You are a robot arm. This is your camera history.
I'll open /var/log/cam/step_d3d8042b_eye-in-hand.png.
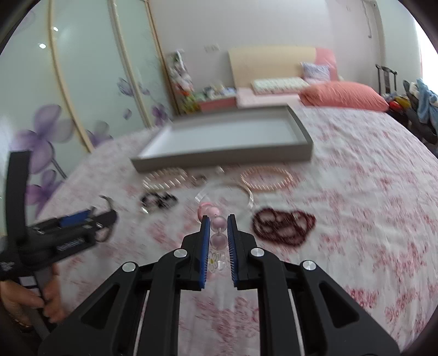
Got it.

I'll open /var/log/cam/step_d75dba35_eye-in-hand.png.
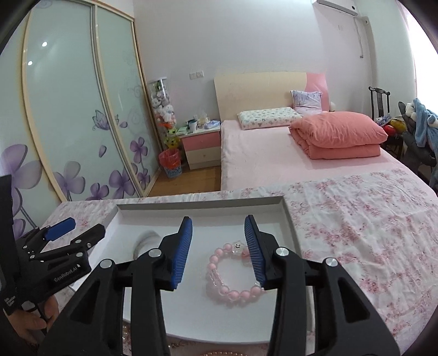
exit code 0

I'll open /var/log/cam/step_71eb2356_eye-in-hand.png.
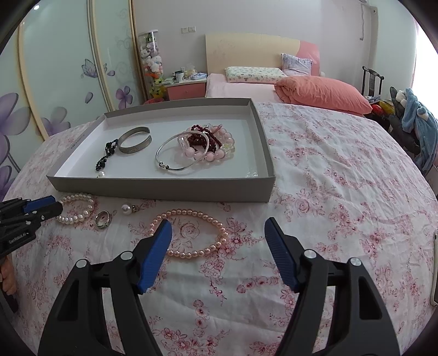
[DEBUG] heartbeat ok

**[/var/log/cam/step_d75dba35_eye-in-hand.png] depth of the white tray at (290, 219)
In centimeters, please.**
21.4 centimeters

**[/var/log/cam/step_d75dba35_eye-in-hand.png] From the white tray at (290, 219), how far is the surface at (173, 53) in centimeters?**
224.4 centimeters

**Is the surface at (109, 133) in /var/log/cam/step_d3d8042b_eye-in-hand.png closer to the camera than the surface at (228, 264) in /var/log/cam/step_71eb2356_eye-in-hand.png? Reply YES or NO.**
NO

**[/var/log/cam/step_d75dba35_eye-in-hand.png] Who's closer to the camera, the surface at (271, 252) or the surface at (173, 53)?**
the surface at (271, 252)

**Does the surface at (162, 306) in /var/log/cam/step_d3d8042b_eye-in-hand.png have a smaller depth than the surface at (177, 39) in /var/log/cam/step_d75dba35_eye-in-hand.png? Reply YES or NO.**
YES

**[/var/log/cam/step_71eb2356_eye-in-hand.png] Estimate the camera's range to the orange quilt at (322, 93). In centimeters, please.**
85.1 centimeters

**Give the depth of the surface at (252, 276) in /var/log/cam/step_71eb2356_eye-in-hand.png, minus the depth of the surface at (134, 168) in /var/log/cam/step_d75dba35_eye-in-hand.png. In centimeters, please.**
-146.8 centimeters

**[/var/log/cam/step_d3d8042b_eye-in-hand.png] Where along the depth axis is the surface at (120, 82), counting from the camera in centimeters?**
115.7 centimeters

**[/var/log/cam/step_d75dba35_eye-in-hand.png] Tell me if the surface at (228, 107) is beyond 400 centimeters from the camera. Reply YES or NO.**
NO

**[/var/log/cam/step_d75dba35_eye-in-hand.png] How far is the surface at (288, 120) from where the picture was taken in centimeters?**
154.1 centimeters

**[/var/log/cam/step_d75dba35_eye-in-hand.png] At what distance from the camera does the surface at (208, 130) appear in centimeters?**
182.1 centimeters

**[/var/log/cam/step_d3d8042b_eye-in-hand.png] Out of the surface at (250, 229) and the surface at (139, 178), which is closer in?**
the surface at (250, 229)

